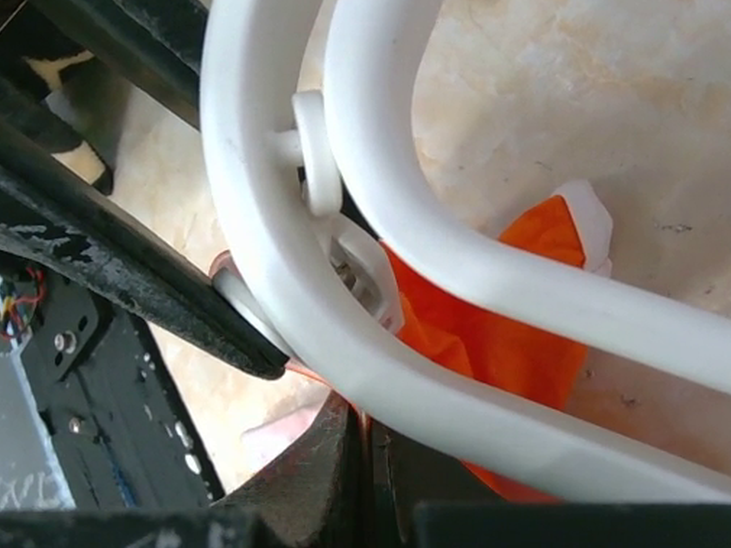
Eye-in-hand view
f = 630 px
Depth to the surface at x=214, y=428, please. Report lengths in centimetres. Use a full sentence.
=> The distance from the camera to the surface at x=214, y=428 is 30.6 cm.
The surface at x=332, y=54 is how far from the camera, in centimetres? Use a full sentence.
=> From where the picture was taken, the surface at x=332, y=54 is about 5.6 cm away.
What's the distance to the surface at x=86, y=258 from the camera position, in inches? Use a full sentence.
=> From the viewpoint of this photo, the surface at x=86, y=258 is 2.6 in away.
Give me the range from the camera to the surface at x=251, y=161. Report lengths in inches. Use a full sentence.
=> The surface at x=251, y=161 lies at roughly 2.3 in from the camera.
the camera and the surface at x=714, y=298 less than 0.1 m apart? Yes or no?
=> no
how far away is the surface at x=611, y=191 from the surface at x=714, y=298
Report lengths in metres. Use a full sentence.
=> A straight line from the surface at x=714, y=298 to the surface at x=611, y=191 would be 0.044 m long.
